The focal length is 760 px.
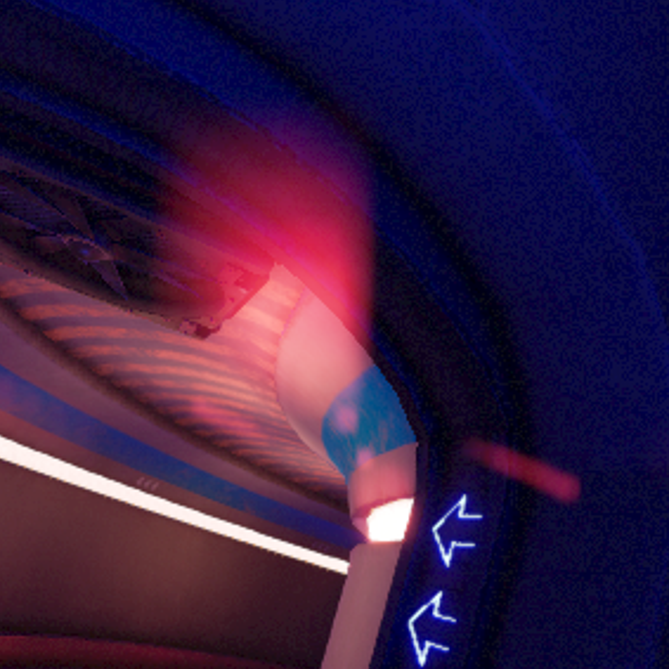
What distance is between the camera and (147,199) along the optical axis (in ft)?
37.9

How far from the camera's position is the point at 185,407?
31055mm

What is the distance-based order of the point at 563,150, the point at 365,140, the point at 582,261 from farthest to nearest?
the point at 365,140, the point at 582,261, the point at 563,150

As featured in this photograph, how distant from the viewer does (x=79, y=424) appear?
30.3m

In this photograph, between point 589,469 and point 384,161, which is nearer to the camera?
point 589,469

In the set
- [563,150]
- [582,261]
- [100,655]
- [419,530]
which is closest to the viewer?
[563,150]

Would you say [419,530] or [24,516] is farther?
[24,516]

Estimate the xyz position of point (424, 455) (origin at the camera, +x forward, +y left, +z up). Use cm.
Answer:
(1135, -138, -189)

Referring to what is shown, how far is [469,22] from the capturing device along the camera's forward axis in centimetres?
724

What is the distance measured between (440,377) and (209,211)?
4.21m

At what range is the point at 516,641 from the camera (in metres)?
8.19

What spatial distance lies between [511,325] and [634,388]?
2028 millimetres

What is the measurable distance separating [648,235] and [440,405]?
4.56m

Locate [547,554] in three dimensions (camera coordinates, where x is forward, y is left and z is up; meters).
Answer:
(8.35, -2.45, -2.55)

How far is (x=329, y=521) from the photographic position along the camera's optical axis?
148 ft

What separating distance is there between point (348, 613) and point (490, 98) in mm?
11800

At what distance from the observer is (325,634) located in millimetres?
46345

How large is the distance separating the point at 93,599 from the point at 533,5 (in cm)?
3326

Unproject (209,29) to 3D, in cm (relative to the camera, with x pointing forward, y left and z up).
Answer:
(904, 137, 329)

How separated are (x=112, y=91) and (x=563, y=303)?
611 cm

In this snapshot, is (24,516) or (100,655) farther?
(100,655)

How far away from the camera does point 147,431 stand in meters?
32.3

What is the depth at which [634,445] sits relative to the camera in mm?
7604
